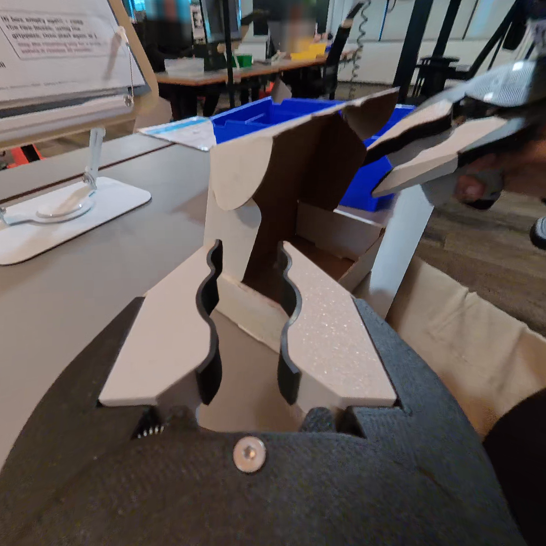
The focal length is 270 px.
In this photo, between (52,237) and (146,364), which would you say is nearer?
(146,364)

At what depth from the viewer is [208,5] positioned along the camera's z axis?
3.534 ft

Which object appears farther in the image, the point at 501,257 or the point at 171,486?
the point at 501,257

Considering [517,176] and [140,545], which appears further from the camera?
[517,176]

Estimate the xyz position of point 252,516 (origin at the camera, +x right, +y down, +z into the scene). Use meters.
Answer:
(-0.004, 0.039, 0.043)

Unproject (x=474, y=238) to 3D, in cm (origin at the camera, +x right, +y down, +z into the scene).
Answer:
(116.3, -20.5, 167.3)

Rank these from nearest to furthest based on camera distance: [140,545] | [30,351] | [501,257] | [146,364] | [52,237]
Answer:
[140,545] < [146,364] < [30,351] < [52,237] < [501,257]

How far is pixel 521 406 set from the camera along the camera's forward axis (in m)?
0.246

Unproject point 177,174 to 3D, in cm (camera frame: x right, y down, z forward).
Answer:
(-18.9, -19.3, 51.1)

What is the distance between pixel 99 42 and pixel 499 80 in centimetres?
42.1

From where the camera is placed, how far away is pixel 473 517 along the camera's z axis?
49mm

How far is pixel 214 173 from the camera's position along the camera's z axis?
0.485 feet

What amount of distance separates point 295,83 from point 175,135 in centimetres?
379.5

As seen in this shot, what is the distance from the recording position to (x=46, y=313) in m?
0.246

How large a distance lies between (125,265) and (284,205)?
0.195m

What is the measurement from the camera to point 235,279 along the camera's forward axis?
198 millimetres

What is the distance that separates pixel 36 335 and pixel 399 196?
503mm

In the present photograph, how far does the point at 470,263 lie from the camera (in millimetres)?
1493

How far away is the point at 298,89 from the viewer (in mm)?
3678

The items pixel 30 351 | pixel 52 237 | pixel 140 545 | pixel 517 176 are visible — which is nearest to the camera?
pixel 140 545

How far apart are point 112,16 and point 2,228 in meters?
0.314

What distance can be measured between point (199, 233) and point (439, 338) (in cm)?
31.6

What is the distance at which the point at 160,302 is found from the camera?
0.292 feet
